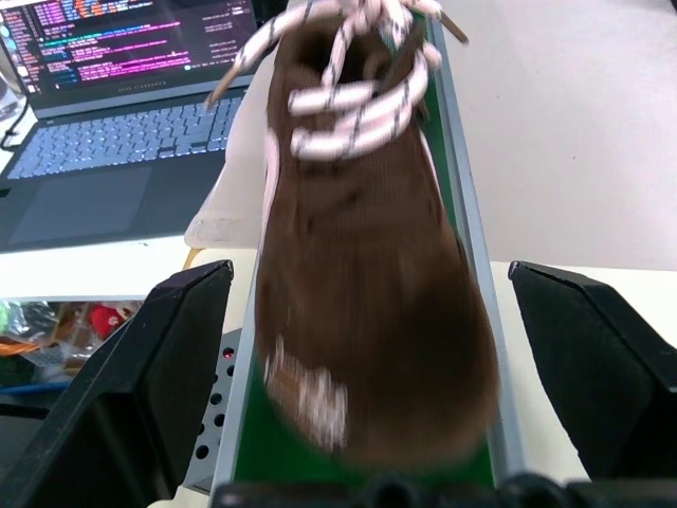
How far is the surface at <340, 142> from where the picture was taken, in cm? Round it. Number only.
13
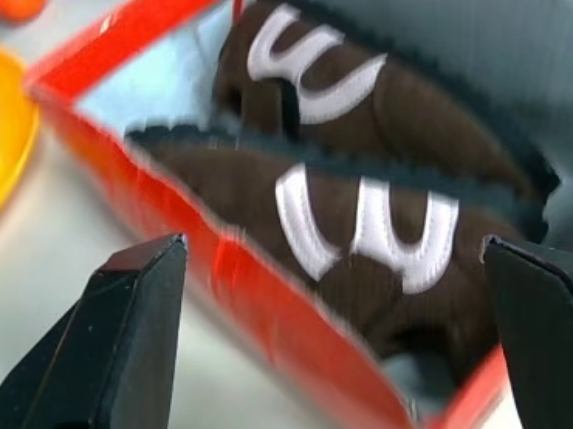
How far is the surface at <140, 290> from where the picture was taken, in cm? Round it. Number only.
8
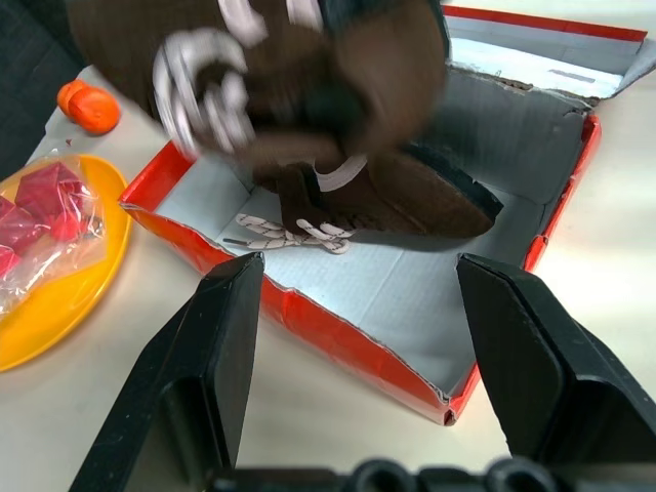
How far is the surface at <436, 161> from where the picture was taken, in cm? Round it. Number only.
21
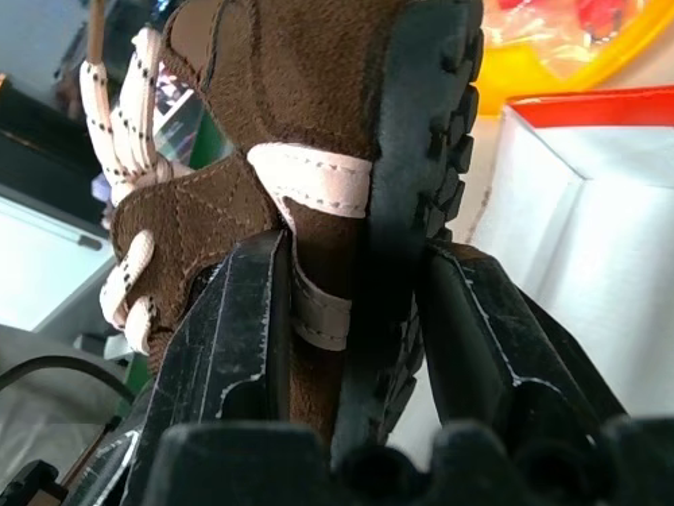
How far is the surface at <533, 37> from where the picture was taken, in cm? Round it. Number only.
34
